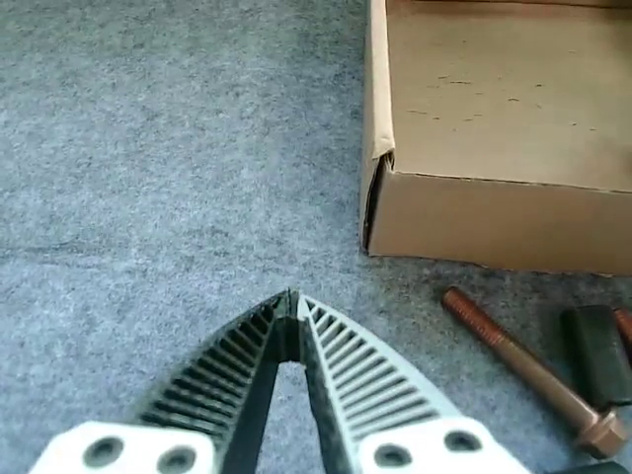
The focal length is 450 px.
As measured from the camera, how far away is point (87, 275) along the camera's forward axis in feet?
0.585

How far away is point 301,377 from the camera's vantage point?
0.524 ft

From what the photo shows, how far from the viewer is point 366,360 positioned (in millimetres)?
98

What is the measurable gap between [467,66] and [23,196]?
8.57 inches

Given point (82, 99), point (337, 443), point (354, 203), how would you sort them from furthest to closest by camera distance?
point (82, 99) → point (354, 203) → point (337, 443)

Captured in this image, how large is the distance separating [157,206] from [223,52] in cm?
10.0

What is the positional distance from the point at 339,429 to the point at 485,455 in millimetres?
25

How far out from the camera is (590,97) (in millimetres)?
217

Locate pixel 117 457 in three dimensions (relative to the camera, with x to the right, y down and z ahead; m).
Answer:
(-0.030, 0.036, 0.071)

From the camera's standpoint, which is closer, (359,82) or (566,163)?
(566,163)

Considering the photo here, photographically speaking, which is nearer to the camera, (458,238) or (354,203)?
(458,238)

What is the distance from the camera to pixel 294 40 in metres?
0.246

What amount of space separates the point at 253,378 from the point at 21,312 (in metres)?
0.124

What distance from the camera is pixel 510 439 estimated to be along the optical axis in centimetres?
15.2

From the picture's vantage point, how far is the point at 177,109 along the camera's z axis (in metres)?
0.221

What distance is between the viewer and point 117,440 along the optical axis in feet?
0.240

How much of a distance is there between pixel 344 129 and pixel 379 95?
0.244ft

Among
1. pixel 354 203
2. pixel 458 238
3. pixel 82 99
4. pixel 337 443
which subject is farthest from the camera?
pixel 82 99

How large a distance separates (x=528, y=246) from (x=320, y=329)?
10.3cm

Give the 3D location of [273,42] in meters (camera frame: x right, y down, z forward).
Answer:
(-0.019, -0.103, 0.245)

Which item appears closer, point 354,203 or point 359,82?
point 354,203

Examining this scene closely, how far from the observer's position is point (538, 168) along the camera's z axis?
19.7cm

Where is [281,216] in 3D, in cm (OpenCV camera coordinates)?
(-1.1, -0.6, 19.0)
